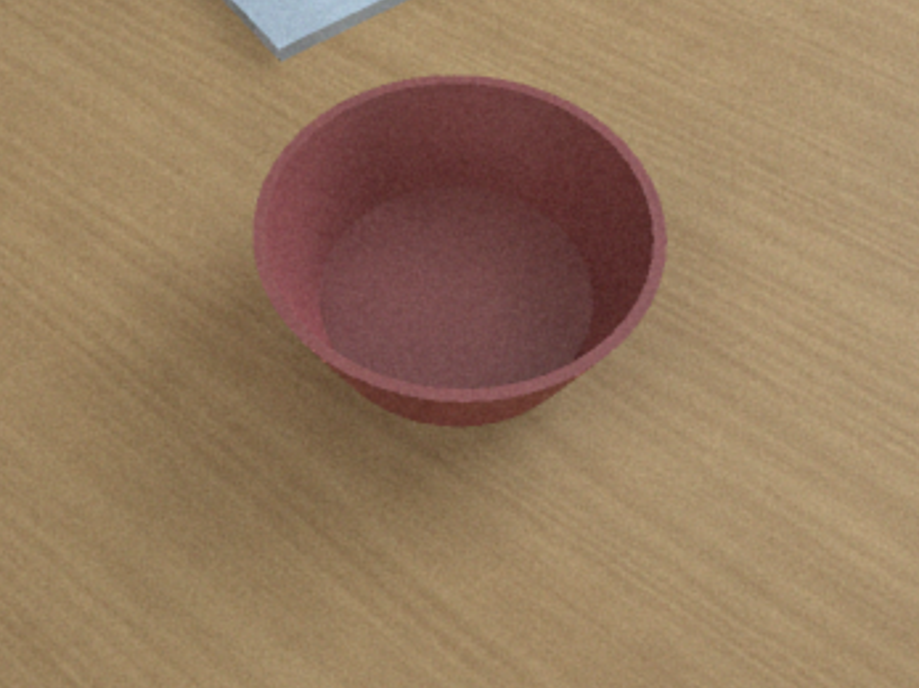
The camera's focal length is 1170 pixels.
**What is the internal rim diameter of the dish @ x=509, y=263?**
approximately 4 inches

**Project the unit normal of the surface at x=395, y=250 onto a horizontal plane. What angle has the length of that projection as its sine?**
approximately 0°

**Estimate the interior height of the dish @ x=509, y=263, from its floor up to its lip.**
approximately 1 inch

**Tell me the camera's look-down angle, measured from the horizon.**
approximately 58°

